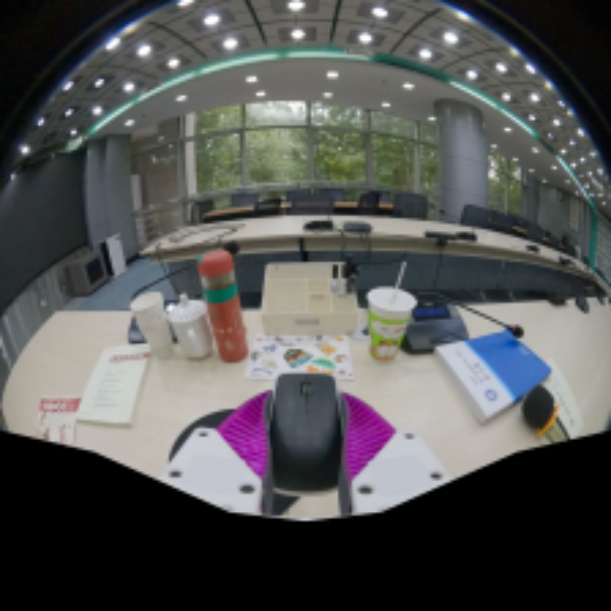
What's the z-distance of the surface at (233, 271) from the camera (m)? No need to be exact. 0.4 meters
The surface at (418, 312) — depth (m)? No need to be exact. 0.5 meters
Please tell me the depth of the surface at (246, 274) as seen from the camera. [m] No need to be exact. 2.2 meters
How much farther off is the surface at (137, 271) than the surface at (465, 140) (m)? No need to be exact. 1.1 meters
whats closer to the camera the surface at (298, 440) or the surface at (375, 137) The surface at (298, 440)
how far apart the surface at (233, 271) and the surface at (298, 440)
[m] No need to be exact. 0.4 meters
